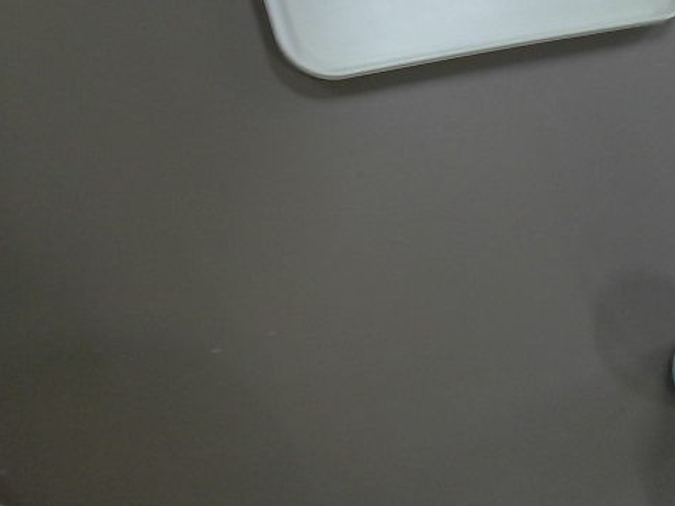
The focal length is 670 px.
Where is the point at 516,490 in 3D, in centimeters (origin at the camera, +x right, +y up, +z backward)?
(10.2, -13.5, -37.8)

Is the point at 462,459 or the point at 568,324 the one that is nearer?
the point at 462,459

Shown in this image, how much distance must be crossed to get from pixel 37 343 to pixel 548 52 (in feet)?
1.217

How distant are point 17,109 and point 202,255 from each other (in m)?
0.133

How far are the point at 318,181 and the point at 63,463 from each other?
0.205 m

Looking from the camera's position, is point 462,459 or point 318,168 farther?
point 318,168

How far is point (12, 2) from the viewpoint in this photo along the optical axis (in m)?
0.395

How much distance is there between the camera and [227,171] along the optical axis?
1.290 feet

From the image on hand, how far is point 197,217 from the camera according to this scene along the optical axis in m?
0.383

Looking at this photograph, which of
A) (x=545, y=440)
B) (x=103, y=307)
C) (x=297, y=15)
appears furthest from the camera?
(x=297, y=15)

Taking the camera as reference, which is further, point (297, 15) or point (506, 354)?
point (297, 15)

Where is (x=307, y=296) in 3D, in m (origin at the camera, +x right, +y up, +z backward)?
(-0.017, -0.025, -0.384)

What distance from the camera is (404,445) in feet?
1.224

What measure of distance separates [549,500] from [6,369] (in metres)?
0.304

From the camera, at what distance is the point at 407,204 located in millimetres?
410

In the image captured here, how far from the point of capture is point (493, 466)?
379mm

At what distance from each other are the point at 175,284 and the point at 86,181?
0.077m

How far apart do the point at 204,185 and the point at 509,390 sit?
21.5cm

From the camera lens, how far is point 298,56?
418mm

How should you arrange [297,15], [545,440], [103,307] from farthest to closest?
[297,15]
[545,440]
[103,307]

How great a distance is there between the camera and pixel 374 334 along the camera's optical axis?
0.385 m

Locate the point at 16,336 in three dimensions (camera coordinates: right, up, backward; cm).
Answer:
(-16.6, -4.3, -35.0)

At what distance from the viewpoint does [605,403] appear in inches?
15.79
